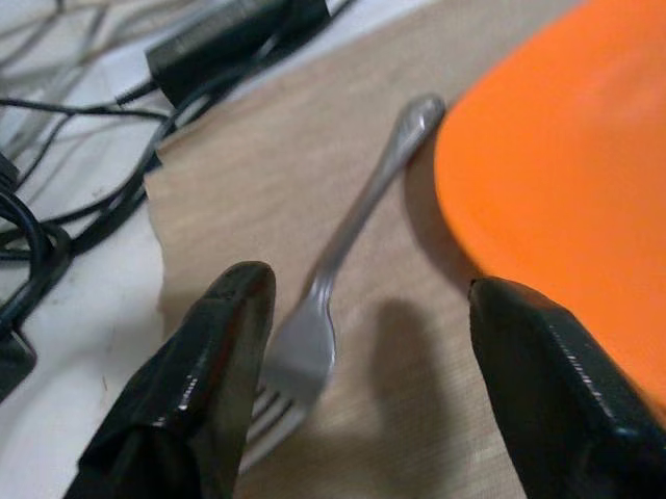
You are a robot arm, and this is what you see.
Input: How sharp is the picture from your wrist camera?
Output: Somewhat blurry and soft.
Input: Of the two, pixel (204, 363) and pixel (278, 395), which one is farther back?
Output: pixel (278, 395)
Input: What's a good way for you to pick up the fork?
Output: I should close my fingers gently across the middle of its handle and lift it slowly.
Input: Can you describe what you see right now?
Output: Between my two dark gripper fingers, a metal fork lies on a brown paper-like surface, with part of a smooth orange object on the right and black cables on the left.
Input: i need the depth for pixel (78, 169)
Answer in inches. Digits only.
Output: 11.3
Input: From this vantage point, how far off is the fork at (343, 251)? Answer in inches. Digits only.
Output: 6.4
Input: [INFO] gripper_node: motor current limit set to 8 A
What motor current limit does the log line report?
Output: The log line reports a motor current limit of 8 A.
